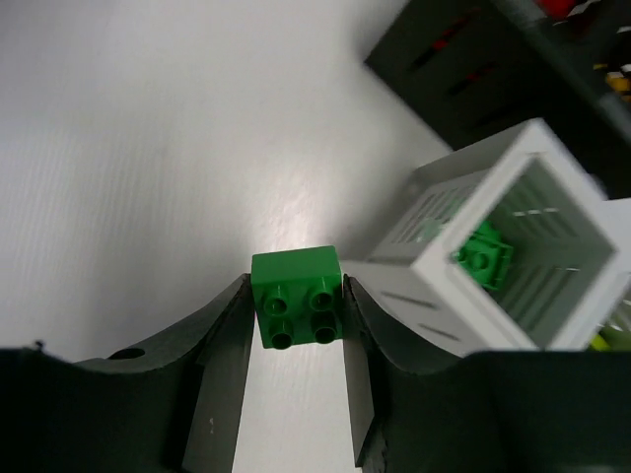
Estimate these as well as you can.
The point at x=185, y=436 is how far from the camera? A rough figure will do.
7cm

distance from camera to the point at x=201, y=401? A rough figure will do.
8cm

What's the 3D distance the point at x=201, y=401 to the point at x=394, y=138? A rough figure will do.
29cm

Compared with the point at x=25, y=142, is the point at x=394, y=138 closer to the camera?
Nope

